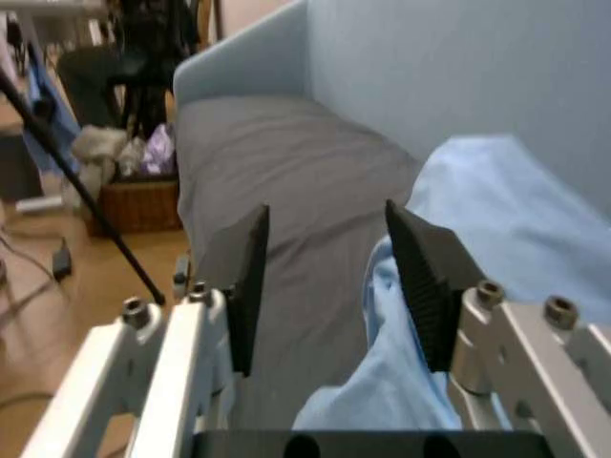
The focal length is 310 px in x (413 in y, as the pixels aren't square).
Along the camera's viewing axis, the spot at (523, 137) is 607 mm out.
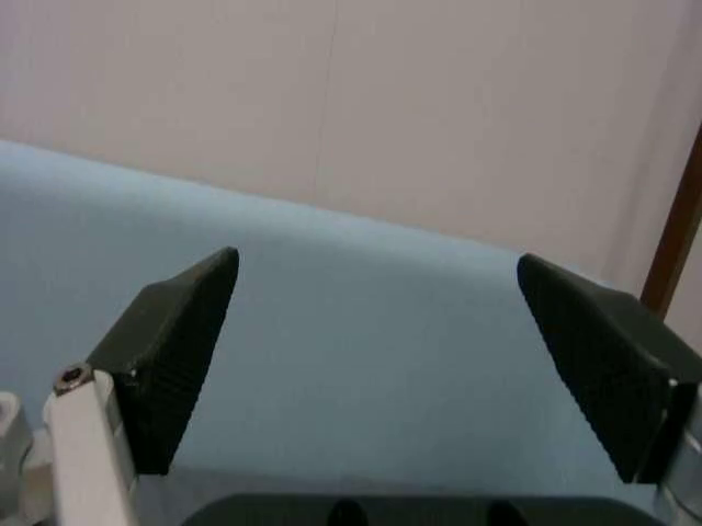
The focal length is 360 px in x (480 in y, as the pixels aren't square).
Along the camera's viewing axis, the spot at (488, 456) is 774 mm out.
